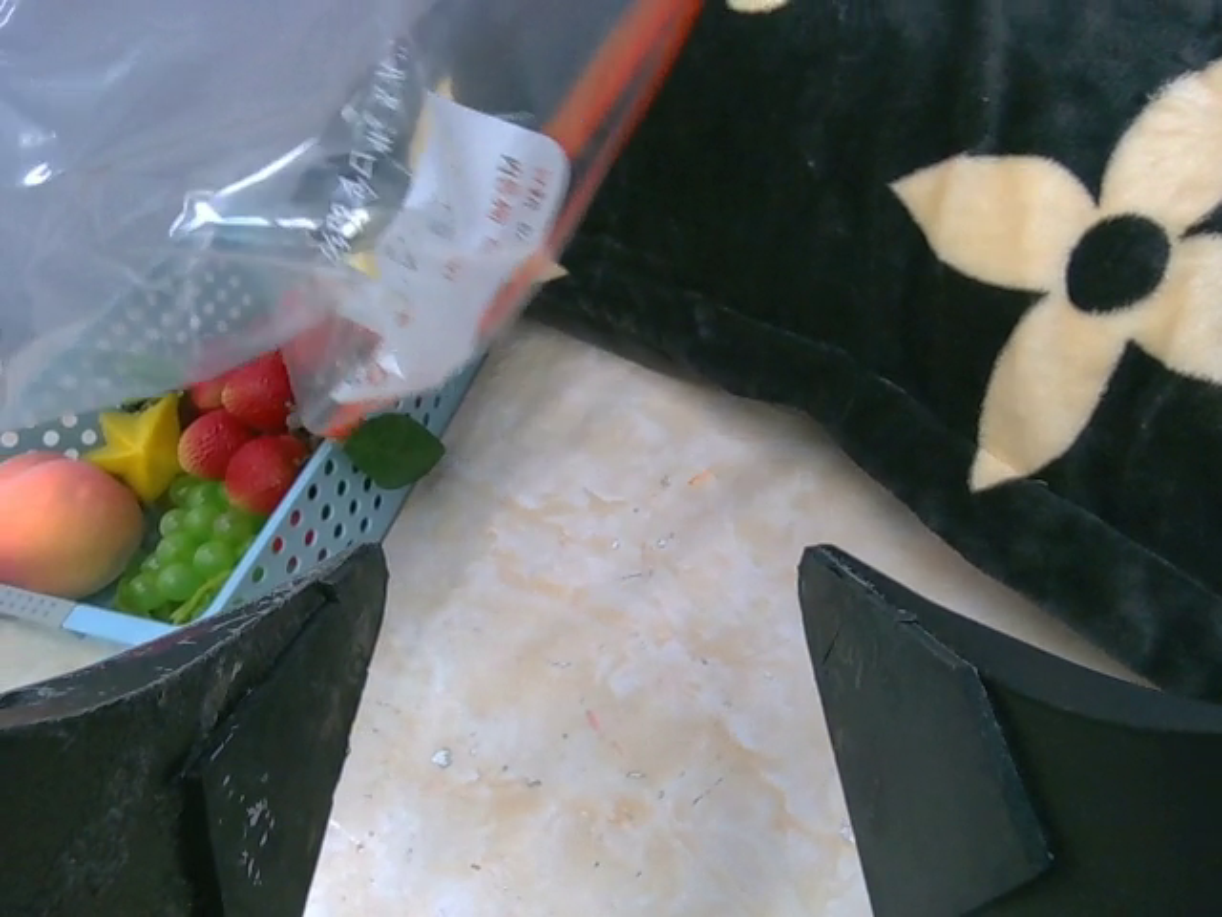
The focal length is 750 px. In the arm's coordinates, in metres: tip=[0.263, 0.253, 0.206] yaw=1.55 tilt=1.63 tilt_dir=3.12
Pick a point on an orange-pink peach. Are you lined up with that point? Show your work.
Orange-pink peach: pixel (69, 520)
Spot straight below the gripper: (662, 855)
Error right in the image ≈ -0.277 m
Error up in the image ≈ 0.141 m
Image right, in the arm's axes = (cos(yaw), sin(yaw)) = (cos(1.55), sin(1.55)) = (0.021, 1.000)
Image up, in the arm's axes = (-sin(yaw), cos(yaw)) = (-1.000, 0.021)
Move = error right × image right + error up × image up = -0.277 × (0.021, 1.000) + 0.141 × (-1.000, 0.021) = (-0.147, -0.274) m
New position = tip + move = (0.263, 0.253) + (-0.147, -0.274) = (0.116, -0.021) m
Distance to move = √((-0.147)² + (-0.274)²) = 0.311 m
Lined up (within 0.02 m)? 0.311 ≥ 0.02, so no
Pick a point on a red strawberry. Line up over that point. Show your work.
Red strawberry: pixel (214, 434)
Spot straight below the gripper: (662, 855)
Error right in the image ≈ -0.213 m
Error up in the image ≈ 0.183 m
Image right, in the arm's axes = (cos(yaw), sin(yaw)) = (cos(1.55), sin(1.55)) = (0.021, 1.000)
Image up, in the arm's axes = (-sin(yaw), cos(yaw)) = (-1.000, 0.021)
Move = error right × image right + error up × image up = -0.213 × (0.021, 1.000) + 0.183 × (-1.000, 0.021) = (-0.187, -0.209) m
New position = tip + move = (0.263, 0.253) + (-0.187, -0.209) = (0.076, 0.044) m
Distance to move = √((-0.187)² + (-0.209)²) = 0.280 m
Lined up before the move (within 0.02 m)? 0.280 ≥ 0.02, so no
